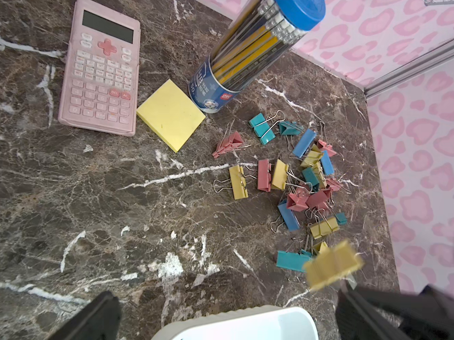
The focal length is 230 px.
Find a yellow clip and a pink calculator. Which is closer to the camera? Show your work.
Yellow clip: at (236, 174), depth ~ 37.3 cm
Pink calculator: at (99, 87), depth ~ 28.2 cm
Compare the depths: 28.2 < 37.3
Closer to the camera: pink calculator
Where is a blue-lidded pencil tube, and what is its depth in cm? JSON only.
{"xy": [284, 8], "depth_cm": 21.5}
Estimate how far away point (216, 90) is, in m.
0.330
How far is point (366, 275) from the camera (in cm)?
54.0
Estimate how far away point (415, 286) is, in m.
0.673
